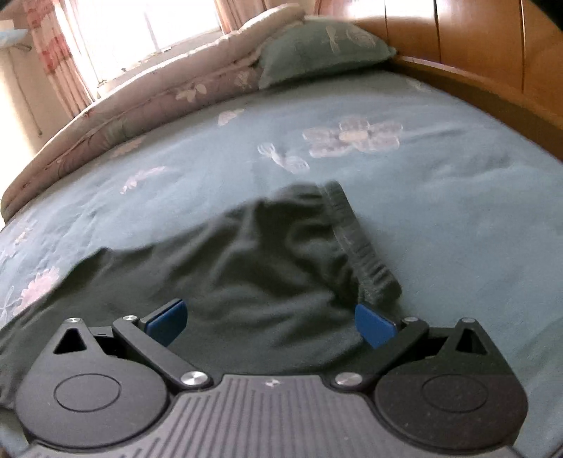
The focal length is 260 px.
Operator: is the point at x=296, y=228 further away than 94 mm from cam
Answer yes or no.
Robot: yes
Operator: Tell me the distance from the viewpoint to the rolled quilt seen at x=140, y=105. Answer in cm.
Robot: 78.5 cm, roughly.
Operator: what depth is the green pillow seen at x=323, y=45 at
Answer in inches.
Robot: 23.7 in from the camera.
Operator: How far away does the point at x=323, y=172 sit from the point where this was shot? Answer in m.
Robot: 0.303 m from the camera.
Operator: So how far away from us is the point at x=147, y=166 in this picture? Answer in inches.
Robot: That's 19.8 in.
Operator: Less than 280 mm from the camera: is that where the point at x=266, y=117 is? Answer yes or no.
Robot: no
